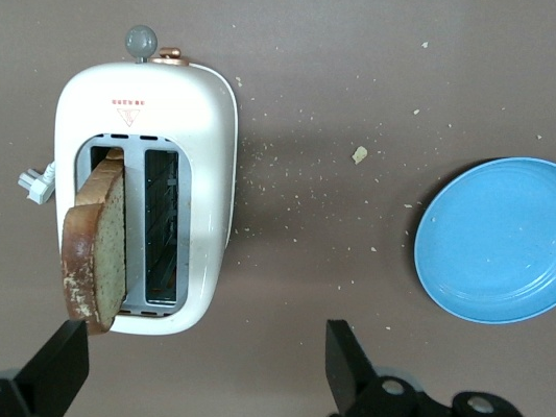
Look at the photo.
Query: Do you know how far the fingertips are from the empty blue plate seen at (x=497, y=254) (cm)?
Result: approx. 43.7 cm
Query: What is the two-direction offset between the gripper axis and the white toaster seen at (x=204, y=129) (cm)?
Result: 1.1 cm to the left and 8.4 cm up
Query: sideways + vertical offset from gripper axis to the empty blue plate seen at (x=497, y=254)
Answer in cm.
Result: 31.5 cm to the right and 5.6 cm down
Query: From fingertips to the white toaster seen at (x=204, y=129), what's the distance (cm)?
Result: approx. 16.1 cm
